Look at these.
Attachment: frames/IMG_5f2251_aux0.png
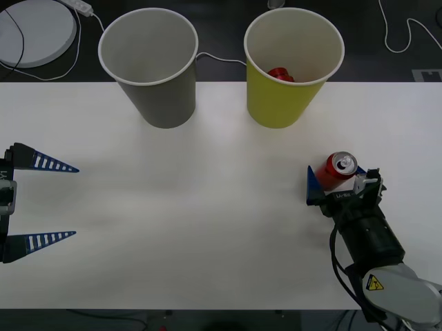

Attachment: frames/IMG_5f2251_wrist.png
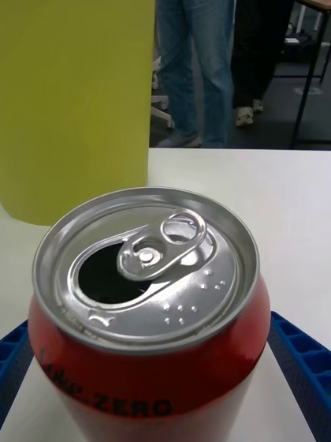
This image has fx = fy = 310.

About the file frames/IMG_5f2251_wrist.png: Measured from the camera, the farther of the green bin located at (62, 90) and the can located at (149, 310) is the green bin.
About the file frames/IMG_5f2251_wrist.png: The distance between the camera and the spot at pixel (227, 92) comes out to 55 in.
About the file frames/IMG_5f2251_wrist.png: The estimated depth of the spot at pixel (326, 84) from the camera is 101 in.
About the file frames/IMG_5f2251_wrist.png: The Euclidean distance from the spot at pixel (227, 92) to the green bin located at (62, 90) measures 53 in.
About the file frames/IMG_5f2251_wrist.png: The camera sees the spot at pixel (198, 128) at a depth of 74 in.
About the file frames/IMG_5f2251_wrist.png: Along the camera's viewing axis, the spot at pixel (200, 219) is 3 in out.
